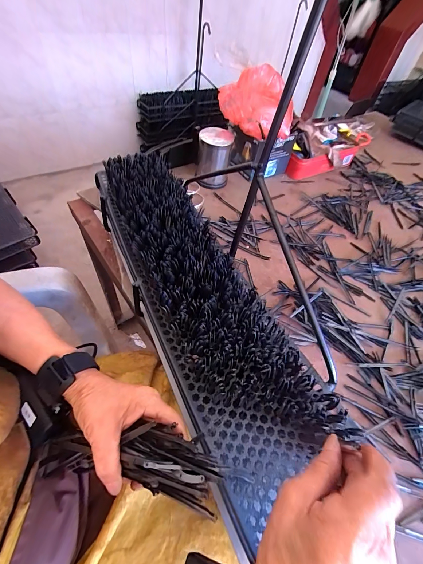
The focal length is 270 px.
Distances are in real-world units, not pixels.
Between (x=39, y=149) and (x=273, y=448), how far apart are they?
1760mm

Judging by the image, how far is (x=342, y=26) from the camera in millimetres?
1583

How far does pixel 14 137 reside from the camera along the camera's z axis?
1194 mm

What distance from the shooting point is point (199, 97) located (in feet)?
5.115

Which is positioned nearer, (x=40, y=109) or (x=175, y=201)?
(x=175, y=201)

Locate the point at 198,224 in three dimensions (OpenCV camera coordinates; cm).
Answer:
(-1.9, -8.7, 40.2)

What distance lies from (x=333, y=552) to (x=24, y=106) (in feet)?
5.183

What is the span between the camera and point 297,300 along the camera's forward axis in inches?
19.06

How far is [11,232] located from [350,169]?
1.247 meters

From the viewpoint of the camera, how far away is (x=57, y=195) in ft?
4.414

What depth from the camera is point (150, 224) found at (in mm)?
384

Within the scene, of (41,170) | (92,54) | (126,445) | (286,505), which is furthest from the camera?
(41,170)

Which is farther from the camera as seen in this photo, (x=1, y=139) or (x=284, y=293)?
(x=1, y=139)

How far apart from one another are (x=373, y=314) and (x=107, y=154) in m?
1.468

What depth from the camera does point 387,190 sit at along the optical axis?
73.3cm

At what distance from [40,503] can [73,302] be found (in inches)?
8.93

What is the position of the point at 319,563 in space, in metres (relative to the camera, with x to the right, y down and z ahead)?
(0.054, 0.140, 0.133)

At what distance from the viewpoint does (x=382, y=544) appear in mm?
140

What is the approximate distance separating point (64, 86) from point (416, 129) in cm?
138.9

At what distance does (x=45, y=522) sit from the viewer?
0.837 feet

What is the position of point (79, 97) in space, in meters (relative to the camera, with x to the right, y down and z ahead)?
(-0.586, -0.824, 1.182)

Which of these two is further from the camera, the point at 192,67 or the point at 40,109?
the point at 192,67

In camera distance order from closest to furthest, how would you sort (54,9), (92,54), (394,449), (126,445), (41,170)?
(126,445) < (394,449) < (54,9) < (92,54) < (41,170)
